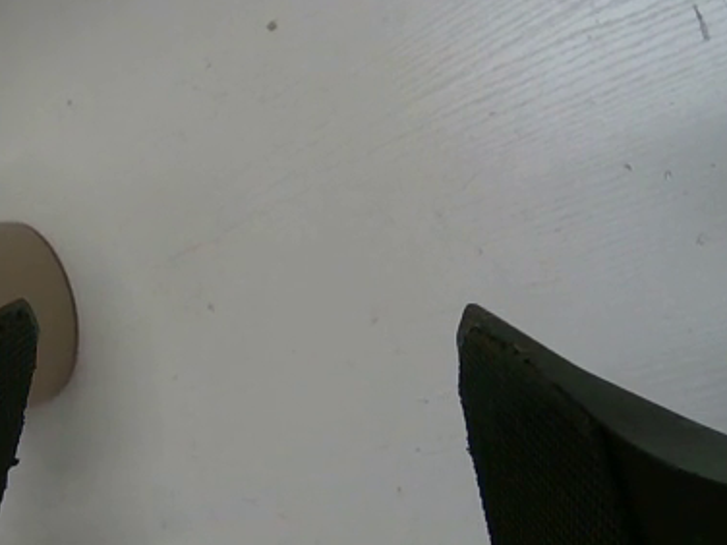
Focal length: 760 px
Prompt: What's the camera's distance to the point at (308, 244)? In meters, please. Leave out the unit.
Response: 0.452

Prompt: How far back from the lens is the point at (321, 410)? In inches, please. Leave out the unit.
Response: 18.4

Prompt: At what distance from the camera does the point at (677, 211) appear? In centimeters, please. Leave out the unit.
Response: 34.0

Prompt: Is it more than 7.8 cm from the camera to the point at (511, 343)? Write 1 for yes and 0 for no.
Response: 1

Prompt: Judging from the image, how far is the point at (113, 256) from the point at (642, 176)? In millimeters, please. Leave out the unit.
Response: 377

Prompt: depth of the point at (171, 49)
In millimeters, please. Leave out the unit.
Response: 488

